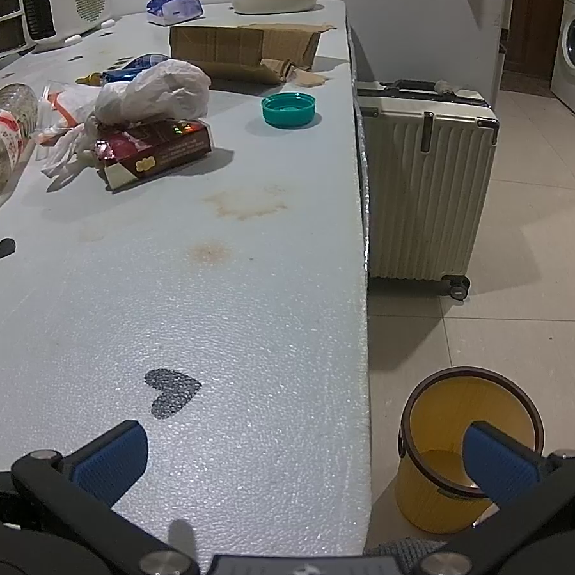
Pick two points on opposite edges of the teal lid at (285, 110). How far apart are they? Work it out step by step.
Physical span ≈ 4.8 cm
Endpoints: (261, 110), (316, 110)
Span in pixels = 316 − 261 = 55 px
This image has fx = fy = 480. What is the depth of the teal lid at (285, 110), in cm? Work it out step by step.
Distance = focal length × physical span / span in pixels = 480 × 4.8 / 55 = 41.9 cm
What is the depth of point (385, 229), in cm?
116.9
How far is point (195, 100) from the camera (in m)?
0.33
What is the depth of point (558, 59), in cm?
242.4
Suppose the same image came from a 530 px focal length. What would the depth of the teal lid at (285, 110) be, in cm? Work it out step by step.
Distance = focal length × physical span / span in pixels = 530 × 4.8 / 55 = 46.3 cm
